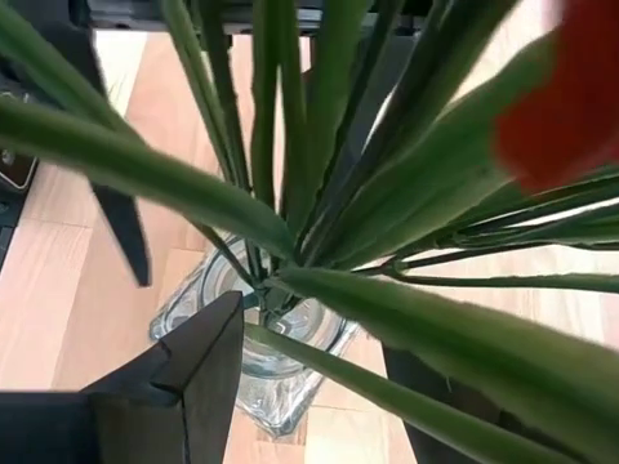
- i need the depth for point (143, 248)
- 12.8 cm
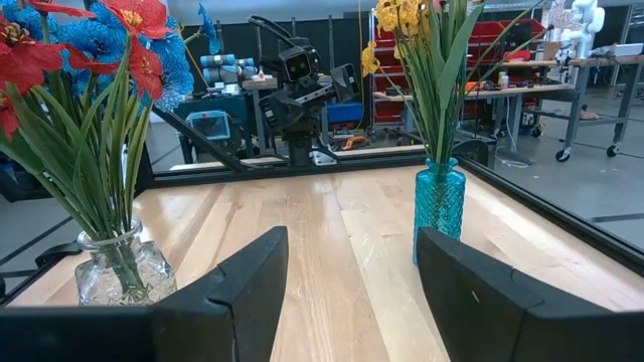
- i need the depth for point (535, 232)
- 45.2 cm
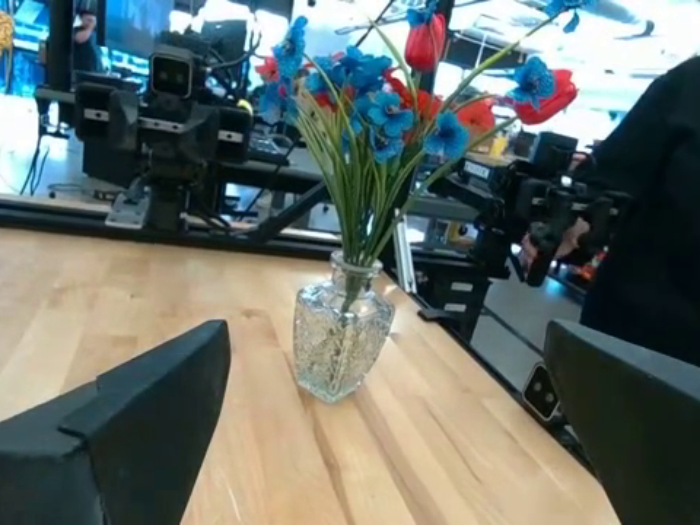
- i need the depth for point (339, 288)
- 39.9 cm
